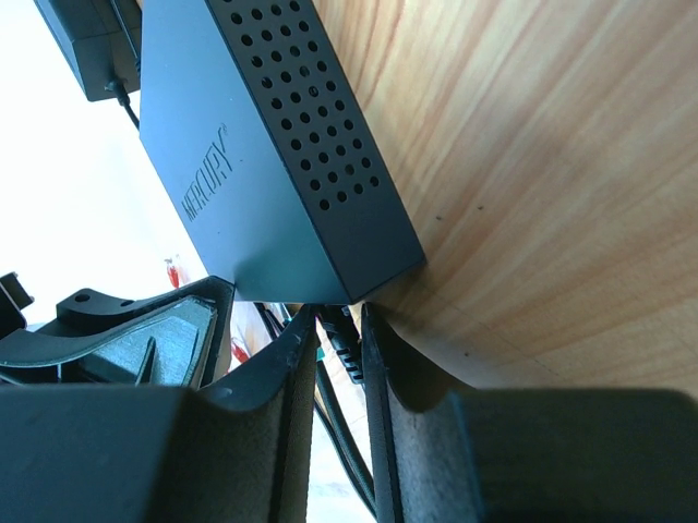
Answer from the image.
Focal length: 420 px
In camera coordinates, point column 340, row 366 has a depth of 19.9 cm.
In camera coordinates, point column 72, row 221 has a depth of 57.0 cm.
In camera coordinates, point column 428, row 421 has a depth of 4.4 cm.
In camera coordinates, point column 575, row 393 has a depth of 3.4 cm.
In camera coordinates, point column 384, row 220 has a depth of 10.4 cm.
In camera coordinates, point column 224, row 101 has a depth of 10.5 cm.
